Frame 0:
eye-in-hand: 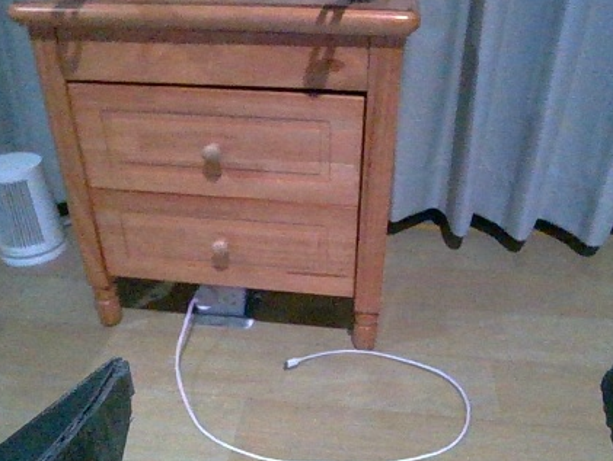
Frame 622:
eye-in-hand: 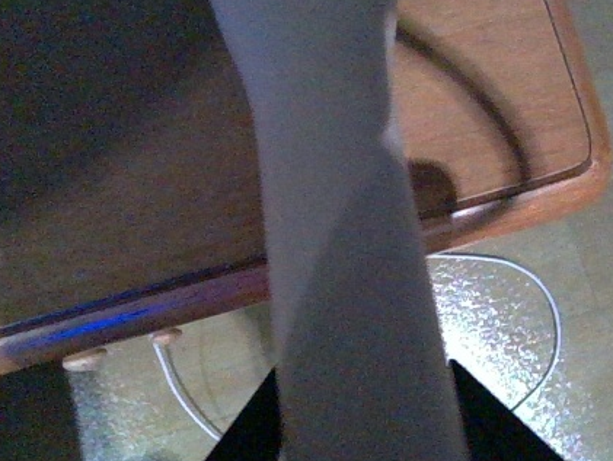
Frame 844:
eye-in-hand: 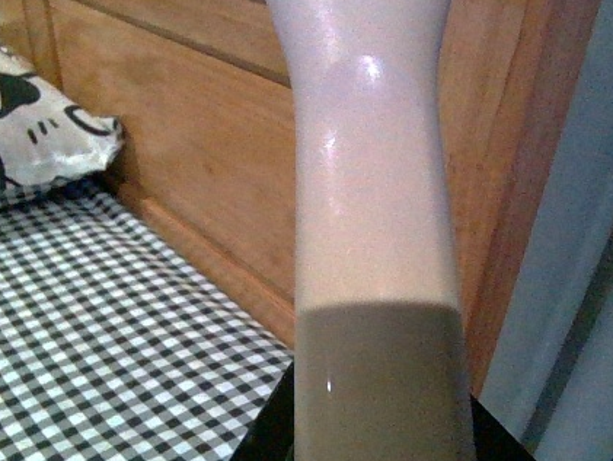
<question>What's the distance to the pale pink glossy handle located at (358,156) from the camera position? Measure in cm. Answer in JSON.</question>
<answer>{"answer_cm": 8.6}</answer>
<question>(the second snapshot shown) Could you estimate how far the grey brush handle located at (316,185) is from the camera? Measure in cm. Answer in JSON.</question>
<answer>{"answer_cm": 8.2}</answer>
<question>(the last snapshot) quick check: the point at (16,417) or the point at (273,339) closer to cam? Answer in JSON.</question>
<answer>{"answer": "point at (16,417)"}</answer>
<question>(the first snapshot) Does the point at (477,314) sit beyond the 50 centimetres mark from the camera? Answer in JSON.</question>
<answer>{"answer": true}</answer>
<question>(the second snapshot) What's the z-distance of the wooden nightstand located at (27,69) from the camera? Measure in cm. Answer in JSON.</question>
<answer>{"answer_cm": 16.8}</answer>
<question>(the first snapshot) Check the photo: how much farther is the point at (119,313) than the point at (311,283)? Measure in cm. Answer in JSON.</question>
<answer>{"answer_cm": 12.4}</answer>
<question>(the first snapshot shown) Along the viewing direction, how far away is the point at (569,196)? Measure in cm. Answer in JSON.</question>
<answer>{"answer_cm": 99.2}</answer>
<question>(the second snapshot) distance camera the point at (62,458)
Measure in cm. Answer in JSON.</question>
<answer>{"answer_cm": 65.1}</answer>
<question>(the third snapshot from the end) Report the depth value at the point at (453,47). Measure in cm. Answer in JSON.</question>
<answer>{"answer_cm": 91.6}</answer>
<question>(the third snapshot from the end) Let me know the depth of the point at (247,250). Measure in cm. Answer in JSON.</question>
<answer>{"answer_cm": 81.3}</answer>
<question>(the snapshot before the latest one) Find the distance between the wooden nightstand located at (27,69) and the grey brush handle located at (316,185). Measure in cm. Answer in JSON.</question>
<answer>{"answer_cm": 12.4}</answer>
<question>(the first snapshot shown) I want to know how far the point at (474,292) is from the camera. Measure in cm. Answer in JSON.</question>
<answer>{"answer_cm": 104.6}</answer>
